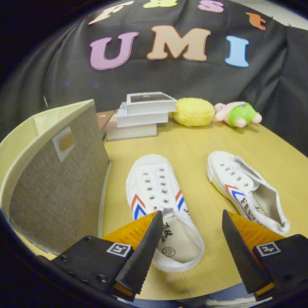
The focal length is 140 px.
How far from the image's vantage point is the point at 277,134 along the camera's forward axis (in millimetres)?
798

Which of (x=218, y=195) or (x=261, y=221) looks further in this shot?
(x=218, y=195)

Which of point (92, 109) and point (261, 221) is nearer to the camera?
point (261, 221)

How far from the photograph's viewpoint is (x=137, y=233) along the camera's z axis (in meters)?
0.099

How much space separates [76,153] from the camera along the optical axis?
17.8cm

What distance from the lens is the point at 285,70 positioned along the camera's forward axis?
53.4 cm

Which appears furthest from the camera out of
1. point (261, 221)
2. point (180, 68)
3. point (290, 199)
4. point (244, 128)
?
point (180, 68)

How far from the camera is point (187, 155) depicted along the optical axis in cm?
36.6

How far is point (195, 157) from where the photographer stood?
357 mm

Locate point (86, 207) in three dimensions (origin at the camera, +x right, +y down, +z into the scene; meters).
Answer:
(-0.105, 0.084, 0.176)

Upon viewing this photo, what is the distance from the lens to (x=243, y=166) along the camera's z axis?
209mm

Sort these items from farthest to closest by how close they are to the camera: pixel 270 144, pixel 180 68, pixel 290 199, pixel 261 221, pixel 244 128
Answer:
pixel 180 68
pixel 244 128
pixel 270 144
pixel 290 199
pixel 261 221

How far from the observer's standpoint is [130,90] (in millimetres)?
809

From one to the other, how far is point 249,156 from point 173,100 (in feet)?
1.058

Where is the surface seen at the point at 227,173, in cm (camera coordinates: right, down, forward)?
(12.1, 3.7, 20.8)

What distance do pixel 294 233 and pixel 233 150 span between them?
320 mm

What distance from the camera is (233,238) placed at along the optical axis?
0.261 ft

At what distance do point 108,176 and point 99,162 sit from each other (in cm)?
5.3

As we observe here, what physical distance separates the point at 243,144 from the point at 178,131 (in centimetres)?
23.4

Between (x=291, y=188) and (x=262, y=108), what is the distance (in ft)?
2.994

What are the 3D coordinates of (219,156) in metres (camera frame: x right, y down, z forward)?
(0.131, 0.005, 0.260)

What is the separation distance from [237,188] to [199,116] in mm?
371
